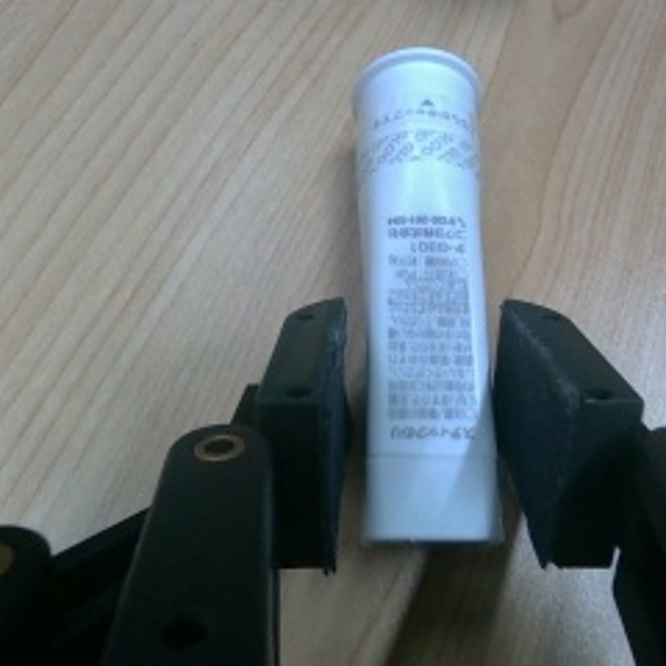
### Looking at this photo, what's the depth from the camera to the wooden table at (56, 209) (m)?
It's roughly 0.130 metres from the lens.

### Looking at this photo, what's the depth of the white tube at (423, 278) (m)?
It's roughly 0.098 metres from the lens.

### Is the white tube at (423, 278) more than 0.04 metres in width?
no

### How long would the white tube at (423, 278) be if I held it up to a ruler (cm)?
That's around 8.2 centimetres.

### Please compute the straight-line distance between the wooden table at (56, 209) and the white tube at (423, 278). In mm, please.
About 85 millimetres, straight-line.

